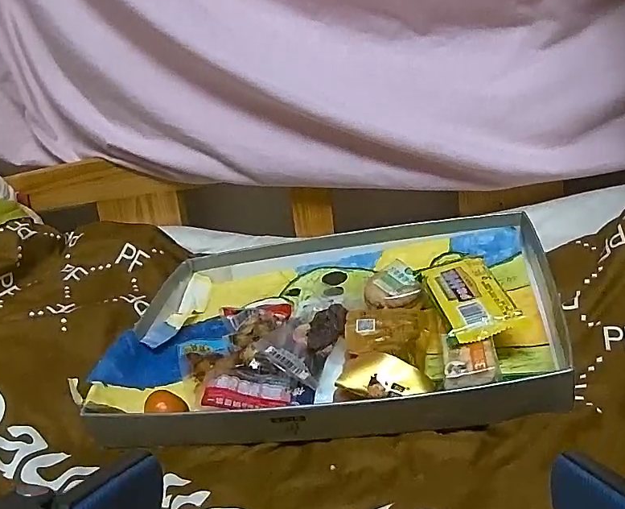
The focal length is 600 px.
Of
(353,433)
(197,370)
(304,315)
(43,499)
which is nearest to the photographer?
(43,499)

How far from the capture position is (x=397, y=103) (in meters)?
0.61

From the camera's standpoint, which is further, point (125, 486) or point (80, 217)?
point (80, 217)

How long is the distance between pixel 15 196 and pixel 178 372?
0.38 meters

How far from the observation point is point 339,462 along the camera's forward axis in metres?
0.36

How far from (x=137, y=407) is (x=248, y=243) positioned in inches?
10.80

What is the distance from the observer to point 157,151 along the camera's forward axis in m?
0.68

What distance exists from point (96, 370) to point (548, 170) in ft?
1.51

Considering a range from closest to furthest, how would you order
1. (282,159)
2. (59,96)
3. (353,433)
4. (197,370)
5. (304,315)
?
(353,433) < (197,370) < (304,315) < (282,159) < (59,96)

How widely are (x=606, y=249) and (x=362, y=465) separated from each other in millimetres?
283

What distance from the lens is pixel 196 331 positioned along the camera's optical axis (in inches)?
21.81

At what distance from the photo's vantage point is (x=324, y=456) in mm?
370

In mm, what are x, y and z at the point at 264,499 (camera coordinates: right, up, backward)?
(-30, -144, -334)

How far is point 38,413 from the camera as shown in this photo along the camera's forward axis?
428 mm

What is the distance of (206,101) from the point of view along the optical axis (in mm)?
654

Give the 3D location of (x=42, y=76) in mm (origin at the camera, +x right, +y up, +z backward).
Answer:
(-365, 245, -730)

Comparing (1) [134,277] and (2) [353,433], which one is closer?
(2) [353,433]

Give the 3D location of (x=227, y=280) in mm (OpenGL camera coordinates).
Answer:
(-89, -27, -625)

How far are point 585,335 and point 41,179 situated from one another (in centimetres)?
68.0

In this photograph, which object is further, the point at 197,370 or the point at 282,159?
the point at 282,159

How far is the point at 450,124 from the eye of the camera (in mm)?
597

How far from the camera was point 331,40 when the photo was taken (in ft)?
2.09

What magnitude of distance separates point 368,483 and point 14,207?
0.52 m
